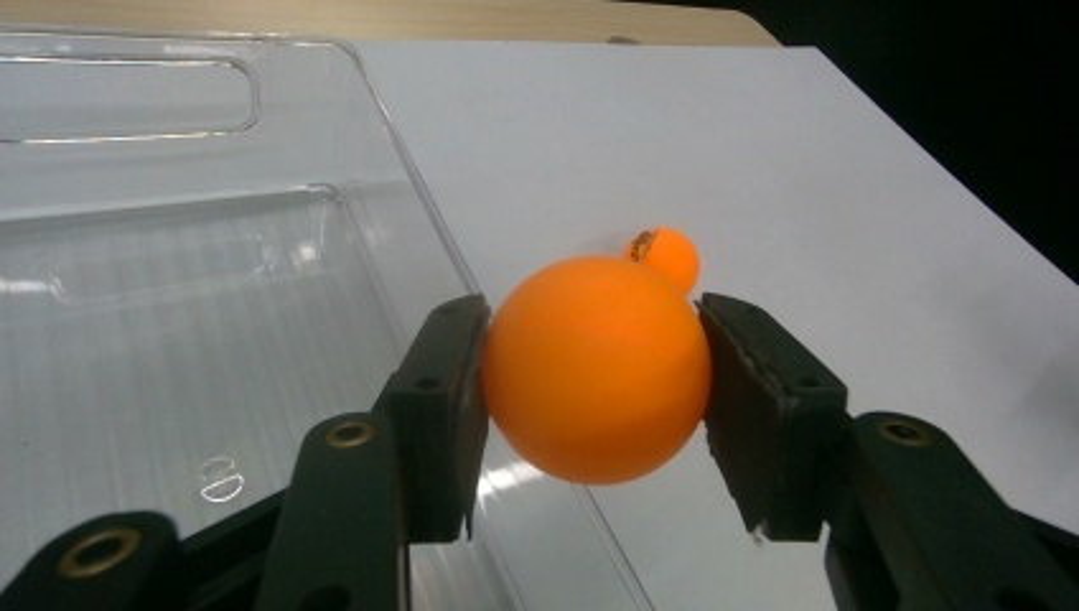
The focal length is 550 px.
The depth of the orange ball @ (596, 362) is 8 cm.
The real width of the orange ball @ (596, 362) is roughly 4 cm.
